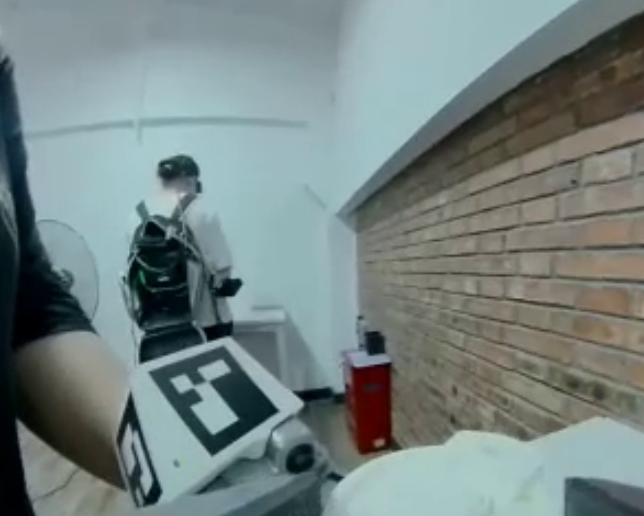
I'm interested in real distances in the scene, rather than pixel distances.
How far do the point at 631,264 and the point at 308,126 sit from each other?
7.987ft

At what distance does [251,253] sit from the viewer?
7.934ft

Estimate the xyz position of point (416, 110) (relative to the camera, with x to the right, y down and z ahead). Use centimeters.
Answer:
(25.5, -44.4, 93.7)

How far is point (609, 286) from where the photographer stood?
1.331ft

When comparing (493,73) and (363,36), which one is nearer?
(493,73)

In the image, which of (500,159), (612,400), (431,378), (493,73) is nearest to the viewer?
(612,400)

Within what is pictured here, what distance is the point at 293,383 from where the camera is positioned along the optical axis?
2.390 meters

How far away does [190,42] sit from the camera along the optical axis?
2.441 metres

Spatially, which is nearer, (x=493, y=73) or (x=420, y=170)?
(x=493, y=73)

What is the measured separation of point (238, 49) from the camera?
2.487m

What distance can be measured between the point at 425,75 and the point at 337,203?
1406 millimetres

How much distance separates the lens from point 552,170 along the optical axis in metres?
0.555

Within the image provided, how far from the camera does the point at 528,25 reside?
17.52 inches

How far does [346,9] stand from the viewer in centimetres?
233.0

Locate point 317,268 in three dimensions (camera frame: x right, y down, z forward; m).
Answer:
(-0.034, 0.078, 2.444)

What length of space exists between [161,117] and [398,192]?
1876mm

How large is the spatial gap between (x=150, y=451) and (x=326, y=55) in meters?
2.958

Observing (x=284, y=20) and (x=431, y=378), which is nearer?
(x=431, y=378)

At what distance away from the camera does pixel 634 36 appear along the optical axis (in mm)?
344

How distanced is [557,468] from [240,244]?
231.3 centimetres

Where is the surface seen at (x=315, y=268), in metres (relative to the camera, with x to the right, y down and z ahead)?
(-0.049, 0.077, 2.442)

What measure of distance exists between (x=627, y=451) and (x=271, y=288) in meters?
2.268

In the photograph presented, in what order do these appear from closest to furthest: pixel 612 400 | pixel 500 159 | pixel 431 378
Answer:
pixel 612 400 → pixel 500 159 → pixel 431 378
